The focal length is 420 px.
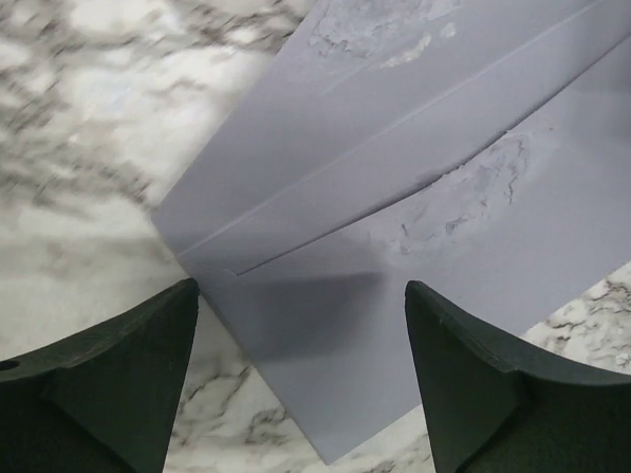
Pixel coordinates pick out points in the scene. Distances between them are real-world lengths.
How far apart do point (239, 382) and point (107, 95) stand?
4.51 inches

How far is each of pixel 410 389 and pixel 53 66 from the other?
0.595ft

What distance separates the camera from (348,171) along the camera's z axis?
0.157 metres

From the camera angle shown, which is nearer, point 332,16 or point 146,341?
point 146,341

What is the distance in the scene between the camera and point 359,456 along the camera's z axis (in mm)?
181

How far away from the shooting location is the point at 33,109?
134mm

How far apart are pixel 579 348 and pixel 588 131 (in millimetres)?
101

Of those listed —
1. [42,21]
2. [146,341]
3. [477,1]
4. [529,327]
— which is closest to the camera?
[146,341]

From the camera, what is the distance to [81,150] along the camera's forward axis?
0.455ft

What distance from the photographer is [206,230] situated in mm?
151

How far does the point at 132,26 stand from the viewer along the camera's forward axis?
13.5cm

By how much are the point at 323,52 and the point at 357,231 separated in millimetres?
66

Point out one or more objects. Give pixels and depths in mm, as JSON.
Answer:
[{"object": "envelope", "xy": [443, 190], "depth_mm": 165}]

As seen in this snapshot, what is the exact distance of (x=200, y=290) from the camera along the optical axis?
0.506 ft

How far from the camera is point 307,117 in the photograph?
15.0 cm

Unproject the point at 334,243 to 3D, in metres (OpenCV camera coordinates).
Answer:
(0.007, 0.003, 0.161)

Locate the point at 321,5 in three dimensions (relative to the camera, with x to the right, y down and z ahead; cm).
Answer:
(0.2, -8.1, 14.5)

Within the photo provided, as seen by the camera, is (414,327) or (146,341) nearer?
(146,341)
